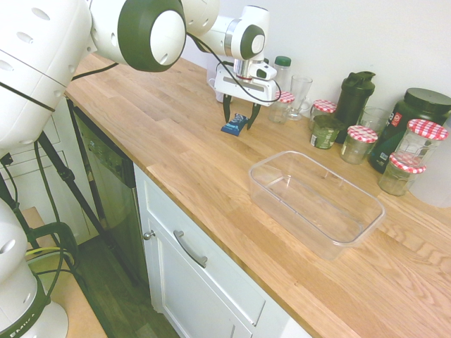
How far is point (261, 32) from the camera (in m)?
0.692
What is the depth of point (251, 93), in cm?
83.8
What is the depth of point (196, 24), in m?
0.489
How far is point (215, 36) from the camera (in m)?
0.694
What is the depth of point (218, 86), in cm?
88.2
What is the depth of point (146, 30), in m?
0.328
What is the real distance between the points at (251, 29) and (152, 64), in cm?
40.0
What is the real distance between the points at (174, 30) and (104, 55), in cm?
11.4
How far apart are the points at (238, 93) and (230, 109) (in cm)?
7.8
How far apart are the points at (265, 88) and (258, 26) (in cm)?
17.2
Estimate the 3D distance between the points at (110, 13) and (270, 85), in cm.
53.6
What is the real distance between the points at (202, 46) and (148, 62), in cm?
42.4
